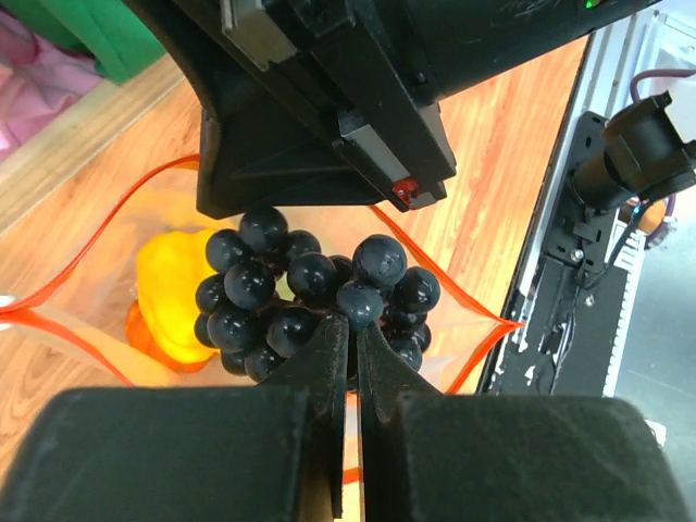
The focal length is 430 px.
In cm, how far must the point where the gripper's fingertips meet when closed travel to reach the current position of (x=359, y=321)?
1.7

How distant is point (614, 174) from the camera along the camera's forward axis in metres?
0.425

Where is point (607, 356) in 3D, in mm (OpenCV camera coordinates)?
(267, 97, 445)

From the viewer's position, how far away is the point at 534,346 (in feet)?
1.439

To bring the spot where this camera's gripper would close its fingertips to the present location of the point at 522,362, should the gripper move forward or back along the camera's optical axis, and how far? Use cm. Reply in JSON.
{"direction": "forward", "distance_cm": 28.3}

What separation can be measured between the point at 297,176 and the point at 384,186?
0.112 ft

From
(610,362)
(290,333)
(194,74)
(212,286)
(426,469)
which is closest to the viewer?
(426,469)

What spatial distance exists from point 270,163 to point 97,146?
366mm

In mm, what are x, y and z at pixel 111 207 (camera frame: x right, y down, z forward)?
(-235, -56, 408)

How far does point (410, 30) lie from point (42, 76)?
43.1 centimetres

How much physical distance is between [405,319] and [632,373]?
414 millimetres

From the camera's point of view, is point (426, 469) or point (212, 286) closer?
point (426, 469)

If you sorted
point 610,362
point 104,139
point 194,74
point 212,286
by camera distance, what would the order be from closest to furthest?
point 194,74 → point 212,286 → point 104,139 → point 610,362

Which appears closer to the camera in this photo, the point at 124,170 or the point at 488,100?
the point at 124,170

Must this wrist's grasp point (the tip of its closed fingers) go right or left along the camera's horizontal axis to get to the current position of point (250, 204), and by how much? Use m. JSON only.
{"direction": "left", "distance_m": 0.038}

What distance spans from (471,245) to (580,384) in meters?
0.180

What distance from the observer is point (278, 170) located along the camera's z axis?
5.30 inches

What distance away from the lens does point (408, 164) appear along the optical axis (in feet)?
0.354

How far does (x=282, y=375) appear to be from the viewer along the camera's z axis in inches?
3.40

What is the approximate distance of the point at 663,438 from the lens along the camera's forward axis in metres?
0.435

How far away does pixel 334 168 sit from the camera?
131 mm

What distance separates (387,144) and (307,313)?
70 mm

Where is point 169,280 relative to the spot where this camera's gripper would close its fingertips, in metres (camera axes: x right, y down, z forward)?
(-0.120, -0.009, 0.125)

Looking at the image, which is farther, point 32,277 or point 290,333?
point 32,277

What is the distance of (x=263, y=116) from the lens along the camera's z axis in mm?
113

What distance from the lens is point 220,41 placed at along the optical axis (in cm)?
7.7

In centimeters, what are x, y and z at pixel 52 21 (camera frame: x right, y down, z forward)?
(-23.7, -19.1, 33.0)
